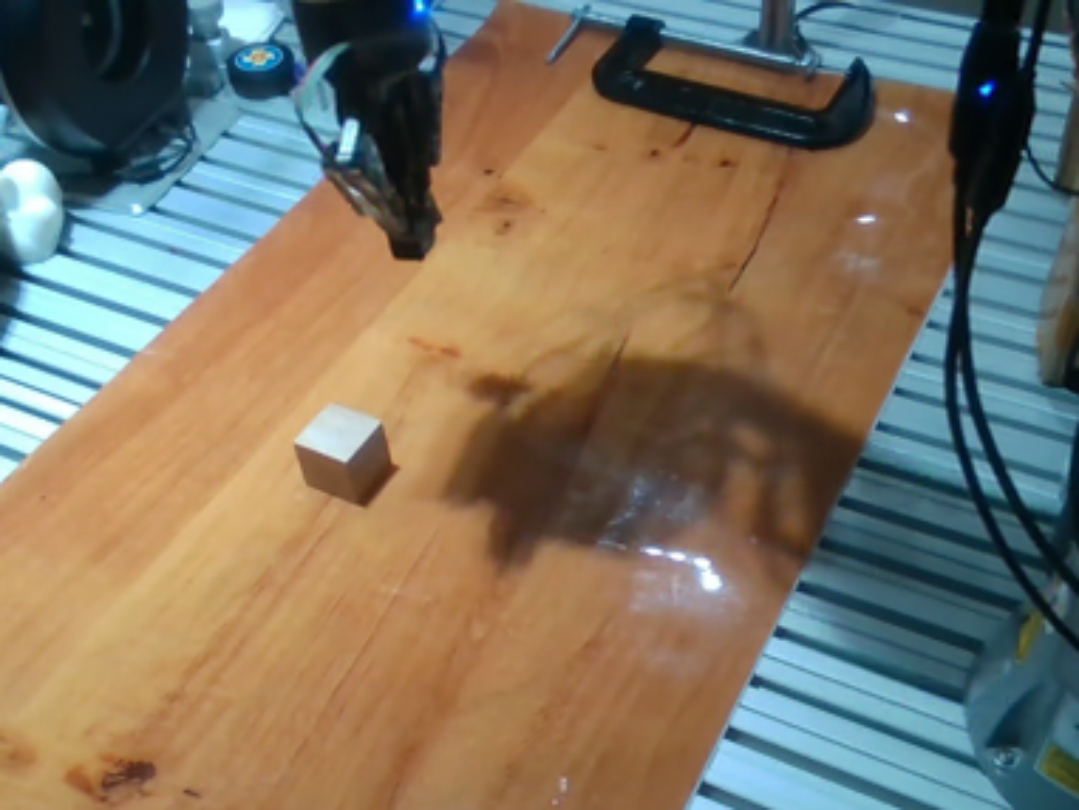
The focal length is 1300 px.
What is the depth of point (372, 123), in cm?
76.2
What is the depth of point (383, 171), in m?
0.80
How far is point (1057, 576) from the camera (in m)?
0.72
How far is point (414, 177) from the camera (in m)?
0.83
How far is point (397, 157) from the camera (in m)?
0.79
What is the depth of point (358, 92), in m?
0.75
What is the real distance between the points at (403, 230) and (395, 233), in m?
0.007
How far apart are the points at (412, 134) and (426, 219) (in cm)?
5.8
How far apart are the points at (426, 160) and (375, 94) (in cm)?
7.4
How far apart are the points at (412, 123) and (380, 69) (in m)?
0.06
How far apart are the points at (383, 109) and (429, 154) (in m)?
0.07
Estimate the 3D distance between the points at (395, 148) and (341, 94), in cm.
4.8
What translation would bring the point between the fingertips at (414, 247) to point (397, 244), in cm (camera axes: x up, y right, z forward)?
-0.2, -0.9, -1.9
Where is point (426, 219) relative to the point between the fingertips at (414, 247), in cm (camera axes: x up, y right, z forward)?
1.6, 0.9, -1.1
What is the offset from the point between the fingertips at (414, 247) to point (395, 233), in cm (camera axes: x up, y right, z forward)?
0.4, -0.9, -2.7
